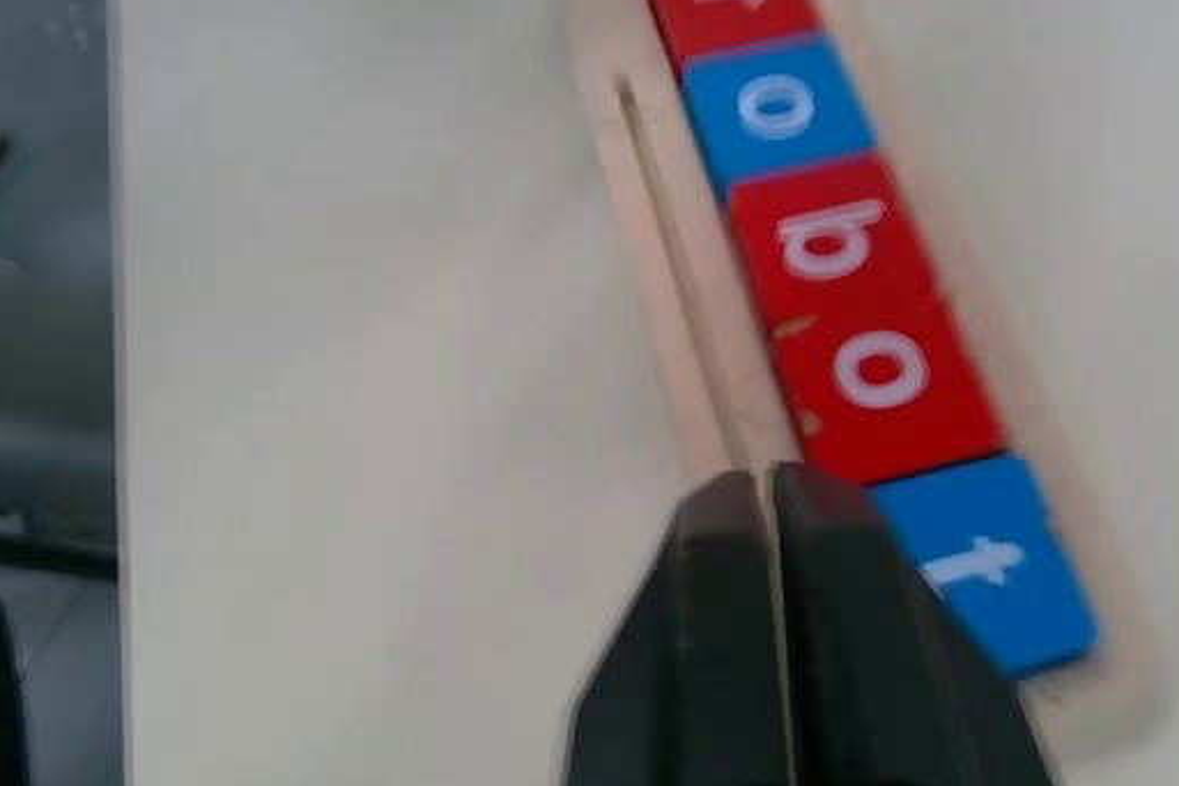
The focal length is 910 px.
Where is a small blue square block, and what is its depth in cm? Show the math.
Location: (773, 106)
Opposite edges: (696, 134), (848, 82)
Size in the image = √((848 − 696)² + (134 − 82)²) = 161 px
True size ≈ 2.9 cm
Distance = focal length × true size ÷ size in the image = 910 × 2.9 ÷ 161 = 16.4 cm
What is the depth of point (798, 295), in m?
0.138
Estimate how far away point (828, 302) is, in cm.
13.7
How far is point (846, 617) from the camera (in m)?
0.068
